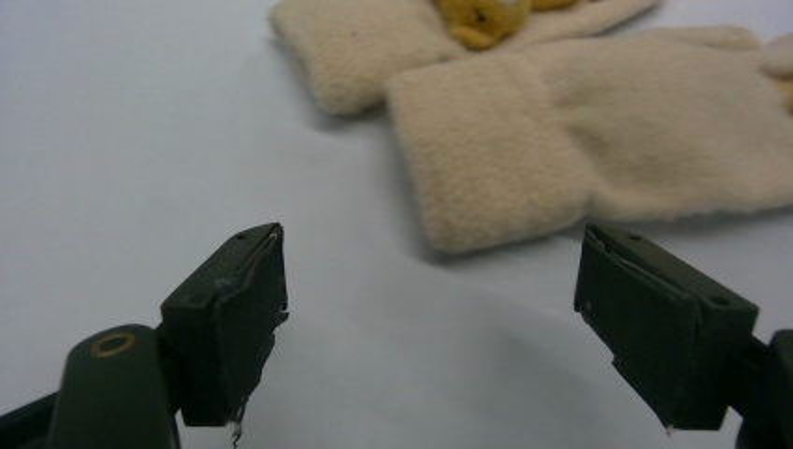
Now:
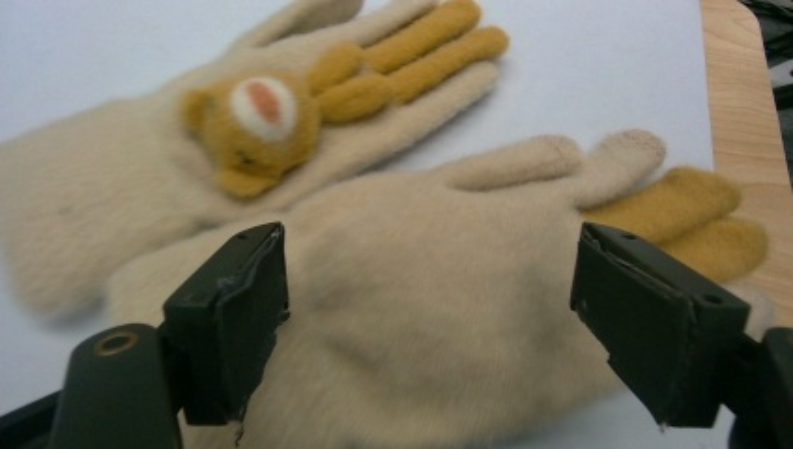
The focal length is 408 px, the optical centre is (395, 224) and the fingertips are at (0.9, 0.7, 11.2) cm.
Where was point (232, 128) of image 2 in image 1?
out of view
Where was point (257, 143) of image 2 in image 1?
[493, 1]
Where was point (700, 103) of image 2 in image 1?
out of view
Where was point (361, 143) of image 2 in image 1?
[561, 23]
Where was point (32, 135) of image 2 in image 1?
out of view
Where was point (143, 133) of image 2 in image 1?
out of view
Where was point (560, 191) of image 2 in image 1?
[748, 56]
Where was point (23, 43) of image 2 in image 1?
out of view
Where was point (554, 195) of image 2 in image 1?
[745, 57]
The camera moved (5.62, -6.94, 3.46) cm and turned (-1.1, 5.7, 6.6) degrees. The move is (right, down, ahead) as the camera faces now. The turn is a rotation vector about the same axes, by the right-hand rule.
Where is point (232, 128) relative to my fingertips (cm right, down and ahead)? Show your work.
Same point in image 1: out of view, so can't triangulate
Depth ≈ 12.7 cm
Right of the camera = (x - centre x) * depth / focal length = (232 - 395) * 12.7 / 408 = -5.1 cm
Down from the camera = (y - centre y) * depth / focal length = (128 - 224) * 12.7 / 408 = -3.0 cm
From the fingertips = (right, down, depth) - fingertips = (-5.1, -3.0, 12.7) - (0.9, 0.7, 11.2) = (-6.0, -3.7, 1.5) cm
Between the fingers? no
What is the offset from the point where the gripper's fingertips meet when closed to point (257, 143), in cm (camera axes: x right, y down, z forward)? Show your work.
Same point in image 1: (493, 1)
Lens distortion: small
Corrected for the turn = (493, 1) rotated by (1.1, -5.7, -6.6) degrees = (425, -13)
Shift in x = 425 - 257 = 168 px
Pixels from centre = 425 - 395 = 30 px
Depth = (focal length * move right - pixels from centre * move ahead) / shift = (408 * 5.62 - 30 * 3.46) / 168 = (2292.96 - 103.8) / 168 = 2189.16 / 168 = 13.0 cm
Right of the camera = (x - centre x) * depth / focal length = (257 - 395) * 13.0 / 408 = -4.4 cm
Down from the camera = (y - centre y) * depth / focal length = (143 - 224) * 13.0 / 408 = -2.6 cm
From the fingertips = (right, down, depth) - fingertips = (-4.4, -2.6, 13.0) - (0.9, 0.7, 11.2) = (-5.3, -3.3, 1.8) cm
Between the fingers? no
